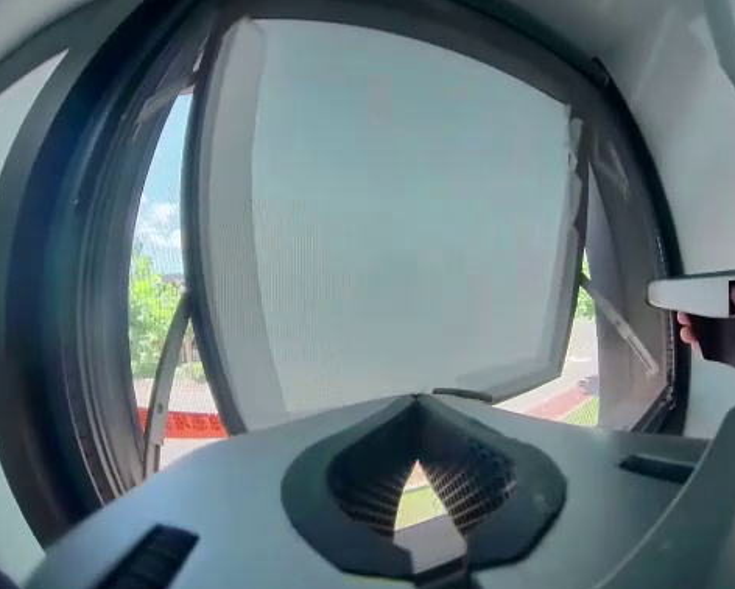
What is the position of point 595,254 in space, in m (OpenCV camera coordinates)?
(0.585, -0.094, 0.427)

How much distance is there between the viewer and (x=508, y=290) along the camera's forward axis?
1.505 ft

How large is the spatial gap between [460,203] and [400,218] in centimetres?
12.1

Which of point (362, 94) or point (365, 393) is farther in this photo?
point (365, 393)

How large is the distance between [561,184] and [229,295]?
0.739 meters

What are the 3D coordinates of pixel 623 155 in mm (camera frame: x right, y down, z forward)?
(538, -299, 266)

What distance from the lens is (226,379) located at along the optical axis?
1.308 feet

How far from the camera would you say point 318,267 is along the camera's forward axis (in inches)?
15.19

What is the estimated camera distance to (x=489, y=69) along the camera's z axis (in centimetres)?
32.4

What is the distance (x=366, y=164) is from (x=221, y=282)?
30.0 cm

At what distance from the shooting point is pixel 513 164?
1.265 feet

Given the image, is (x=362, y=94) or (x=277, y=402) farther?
(x=277, y=402)

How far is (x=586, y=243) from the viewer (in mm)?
456

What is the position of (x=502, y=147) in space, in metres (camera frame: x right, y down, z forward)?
(0.266, -0.304, 0.373)

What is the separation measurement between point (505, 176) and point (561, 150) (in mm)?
217

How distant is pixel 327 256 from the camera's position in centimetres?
38.3

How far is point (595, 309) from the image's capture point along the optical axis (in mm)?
430

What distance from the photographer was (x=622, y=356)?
1.178ft

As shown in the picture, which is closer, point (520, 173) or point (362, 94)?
point (362, 94)

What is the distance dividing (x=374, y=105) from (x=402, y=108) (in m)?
0.050

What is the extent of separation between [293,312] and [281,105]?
336mm
